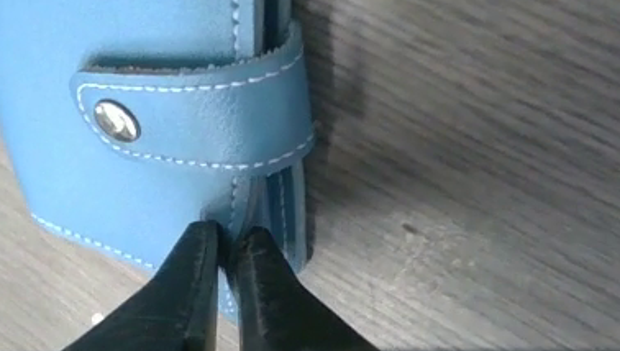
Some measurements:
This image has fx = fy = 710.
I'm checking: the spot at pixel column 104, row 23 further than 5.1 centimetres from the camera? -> Yes
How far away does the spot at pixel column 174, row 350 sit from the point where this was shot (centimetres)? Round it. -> I'd estimate 8 centimetres.
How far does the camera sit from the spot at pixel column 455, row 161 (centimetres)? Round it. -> Depth: 12 centimetres.
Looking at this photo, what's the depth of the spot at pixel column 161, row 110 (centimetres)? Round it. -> I'd estimate 12 centimetres.
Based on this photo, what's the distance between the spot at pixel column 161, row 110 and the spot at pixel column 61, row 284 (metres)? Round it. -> I get 0.13 metres.
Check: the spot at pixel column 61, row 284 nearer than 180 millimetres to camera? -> No
